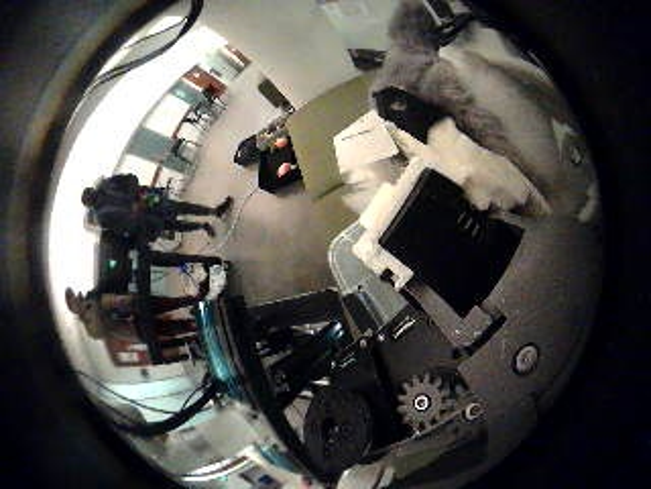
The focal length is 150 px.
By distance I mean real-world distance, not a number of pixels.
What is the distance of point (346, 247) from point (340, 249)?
0.060 ft

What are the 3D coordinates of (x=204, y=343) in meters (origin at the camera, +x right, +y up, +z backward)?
(-0.294, -0.255, -0.273)

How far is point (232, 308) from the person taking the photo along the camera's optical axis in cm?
25.3

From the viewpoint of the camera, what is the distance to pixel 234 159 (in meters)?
1.59

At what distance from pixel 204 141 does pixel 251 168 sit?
3563 mm

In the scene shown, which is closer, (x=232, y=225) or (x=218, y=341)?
(x=218, y=341)

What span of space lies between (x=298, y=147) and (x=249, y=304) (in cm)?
132.6

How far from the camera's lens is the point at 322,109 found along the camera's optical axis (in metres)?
0.59

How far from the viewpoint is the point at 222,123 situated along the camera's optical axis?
2.77m

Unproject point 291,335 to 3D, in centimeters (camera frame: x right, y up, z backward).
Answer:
(-13.1, -40.2, -58.7)

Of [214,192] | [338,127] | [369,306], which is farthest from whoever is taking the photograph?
[214,192]

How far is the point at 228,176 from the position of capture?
1846mm

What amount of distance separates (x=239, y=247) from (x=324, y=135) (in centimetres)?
132.9

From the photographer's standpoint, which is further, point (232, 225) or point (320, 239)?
point (232, 225)

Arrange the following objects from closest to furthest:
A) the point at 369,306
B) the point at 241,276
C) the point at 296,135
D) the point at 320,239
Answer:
the point at 369,306
the point at 296,135
the point at 320,239
the point at 241,276

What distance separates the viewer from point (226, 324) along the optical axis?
235 millimetres

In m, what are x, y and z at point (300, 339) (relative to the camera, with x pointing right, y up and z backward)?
(-0.097, -0.420, -0.586)

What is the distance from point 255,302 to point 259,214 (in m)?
0.80

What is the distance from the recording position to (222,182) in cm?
190.1

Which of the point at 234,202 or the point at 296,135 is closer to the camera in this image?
the point at 296,135

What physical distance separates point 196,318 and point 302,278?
2.653ft

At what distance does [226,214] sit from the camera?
5.445ft

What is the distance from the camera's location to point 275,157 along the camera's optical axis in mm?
1256
